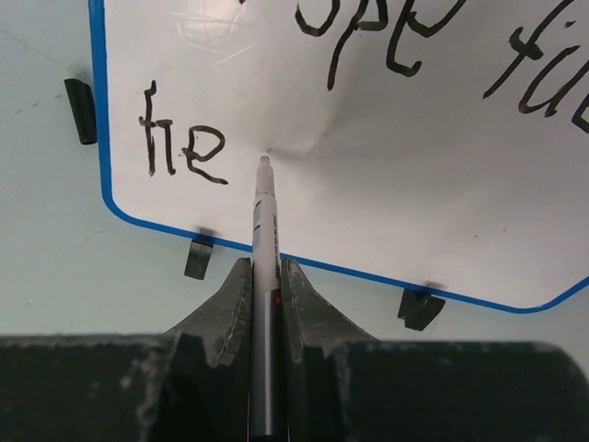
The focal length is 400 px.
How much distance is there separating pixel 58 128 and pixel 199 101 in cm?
13.4

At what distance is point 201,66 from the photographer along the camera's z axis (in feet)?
0.545

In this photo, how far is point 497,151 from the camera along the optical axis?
190 millimetres

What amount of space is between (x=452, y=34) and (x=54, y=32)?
0.247 metres

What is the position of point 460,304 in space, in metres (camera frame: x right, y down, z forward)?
(0.122, 0.062, 0.299)

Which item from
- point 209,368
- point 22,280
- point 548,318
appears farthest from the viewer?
point 548,318

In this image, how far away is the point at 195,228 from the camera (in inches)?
9.43

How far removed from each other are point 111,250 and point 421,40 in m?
0.216

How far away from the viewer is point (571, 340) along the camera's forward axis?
31.6 cm

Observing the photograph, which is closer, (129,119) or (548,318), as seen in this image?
(129,119)

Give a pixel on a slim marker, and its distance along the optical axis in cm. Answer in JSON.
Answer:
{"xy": [264, 212], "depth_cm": 16.0}

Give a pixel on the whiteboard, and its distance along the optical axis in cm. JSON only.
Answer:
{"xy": [429, 184], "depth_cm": 20.7}

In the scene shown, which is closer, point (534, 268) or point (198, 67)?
point (198, 67)

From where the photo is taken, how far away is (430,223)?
0.743 ft

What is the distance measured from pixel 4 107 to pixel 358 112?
0.230m

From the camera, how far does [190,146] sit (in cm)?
19.6

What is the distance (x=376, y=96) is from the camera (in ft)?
0.567

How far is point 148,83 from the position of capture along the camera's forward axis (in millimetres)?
172

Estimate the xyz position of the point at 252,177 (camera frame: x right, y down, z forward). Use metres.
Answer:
(-0.022, -0.023, 0.209)
